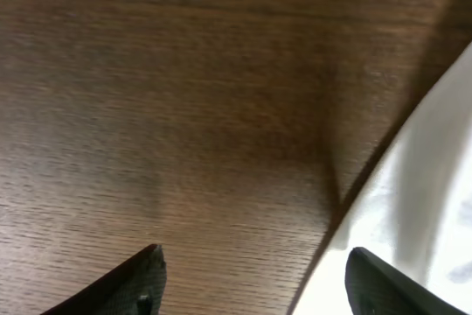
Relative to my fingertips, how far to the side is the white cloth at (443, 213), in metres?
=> Roughly 0.065 metres to the right for the white cloth at (443, 213).
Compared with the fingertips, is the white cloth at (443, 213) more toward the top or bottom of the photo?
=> The white cloth at (443, 213) is nearer the top of the photo than the fingertips.
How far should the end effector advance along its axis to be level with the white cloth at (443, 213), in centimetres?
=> Around 0.9 centimetres forward.
